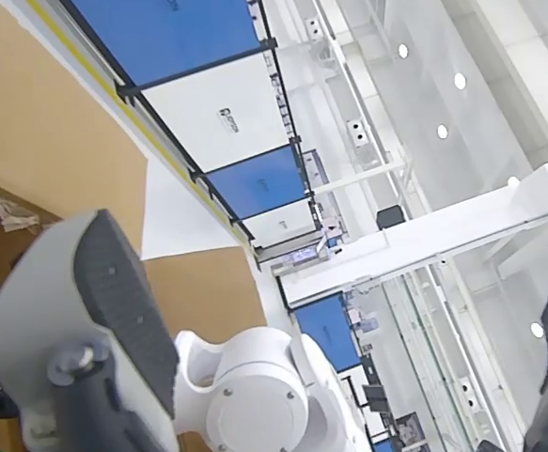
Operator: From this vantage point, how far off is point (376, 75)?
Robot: 7644 mm
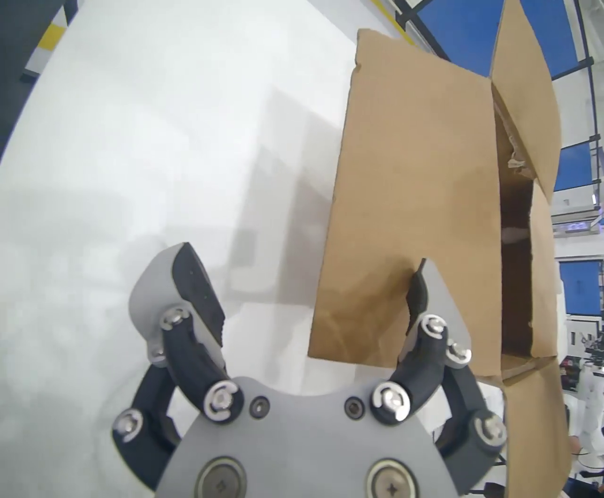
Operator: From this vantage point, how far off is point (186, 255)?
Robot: 98 mm
